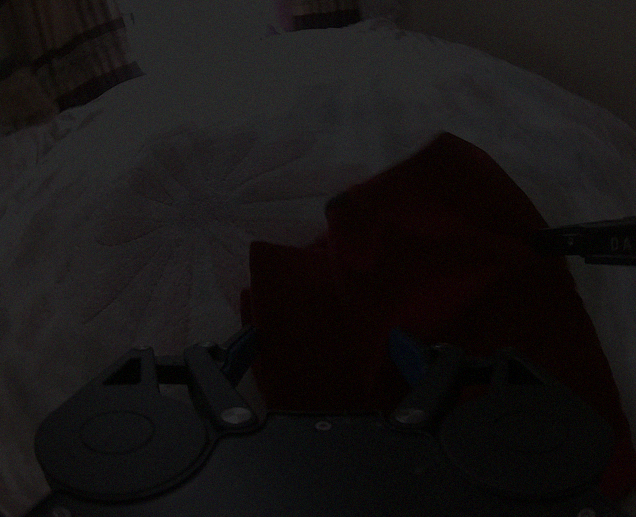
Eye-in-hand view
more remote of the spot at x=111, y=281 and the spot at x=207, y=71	spot at x=207, y=71
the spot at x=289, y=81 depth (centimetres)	51
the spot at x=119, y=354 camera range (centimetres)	18
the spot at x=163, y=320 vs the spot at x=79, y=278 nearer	spot at x=163, y=320
